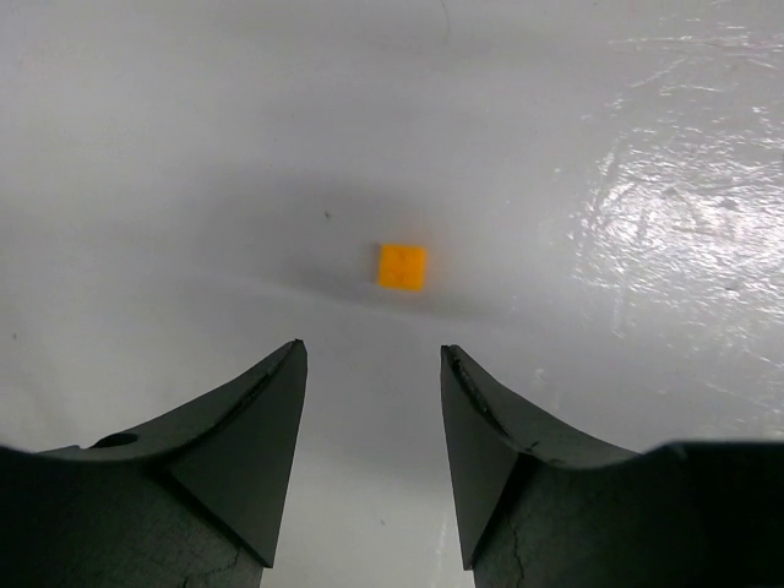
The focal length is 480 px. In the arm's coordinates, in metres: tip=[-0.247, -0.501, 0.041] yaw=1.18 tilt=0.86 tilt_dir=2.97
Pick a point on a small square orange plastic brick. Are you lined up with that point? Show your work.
Small square orange plastic brick: pixel (403, 265)
Where the gripper would land if it went straight down: (400, 338)
Error right in the picture ≈ 0.003 m
Error up in the picture ≈ 0.028 m
Picture right, in the arm's axes = (cos(yaw), sin(yaw)) = (cos(1.18), sin(1.18)) = (0.381, 0.925)
Picture up, in the arm's axes = (-sin(yaw), cos(yaw)) = (-0.925, 0.381)
Move = error right × picture right + error up × picture up = 0.003 × (0.381, 0.925) + 0.028 × (-0.925, 0.381) = (-0.025, 0.013) m
New position = tip + move = (-0.247, -0.501) + (-0.025, 0.013) = (-0.272, -0.488) m
Length of the move = √((-0.025)² + 0.013²) = 0.028 m
Lined up (within 0.02 m)? 0.028 ≥ 0.02, so no
